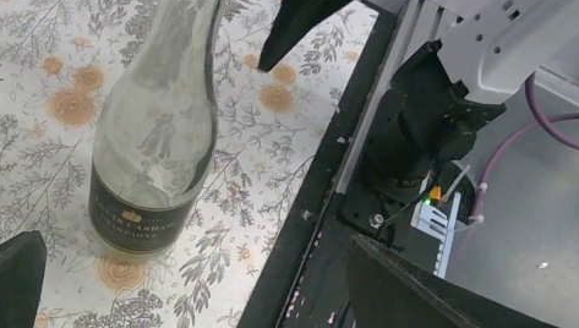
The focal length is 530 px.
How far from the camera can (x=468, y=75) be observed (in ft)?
1.466

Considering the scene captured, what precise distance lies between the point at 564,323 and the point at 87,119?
514 millimetres

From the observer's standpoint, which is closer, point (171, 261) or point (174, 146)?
point (174, 146)

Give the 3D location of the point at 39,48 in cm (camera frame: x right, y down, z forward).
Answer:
(-25.9, -12.1, 51.5)

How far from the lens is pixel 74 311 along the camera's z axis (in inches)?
15.51

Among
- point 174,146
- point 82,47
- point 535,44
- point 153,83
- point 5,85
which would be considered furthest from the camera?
point 82,47

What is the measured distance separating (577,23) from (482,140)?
0.922 ft

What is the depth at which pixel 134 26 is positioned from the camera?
57.6 cm

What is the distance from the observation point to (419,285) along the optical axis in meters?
0.107

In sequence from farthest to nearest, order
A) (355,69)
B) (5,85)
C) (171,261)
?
1. (355,69)
2. (5,85)
3. (171,261)

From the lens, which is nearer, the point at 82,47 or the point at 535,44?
the point at 535,44

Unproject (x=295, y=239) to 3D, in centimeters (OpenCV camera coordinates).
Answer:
(0.4, 7.2, 50.7)

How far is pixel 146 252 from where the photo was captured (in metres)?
0.411

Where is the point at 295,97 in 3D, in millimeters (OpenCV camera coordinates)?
(4, -75, 604)

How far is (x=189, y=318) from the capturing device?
0.426 m

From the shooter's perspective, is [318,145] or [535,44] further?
[318,145]

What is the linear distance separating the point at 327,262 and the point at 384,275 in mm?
387

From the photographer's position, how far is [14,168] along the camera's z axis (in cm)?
43.7

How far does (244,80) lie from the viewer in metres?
0.591

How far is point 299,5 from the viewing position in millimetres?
205

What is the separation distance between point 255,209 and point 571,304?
0.340 metres

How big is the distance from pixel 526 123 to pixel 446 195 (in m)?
0.191

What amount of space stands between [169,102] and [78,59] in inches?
11.24
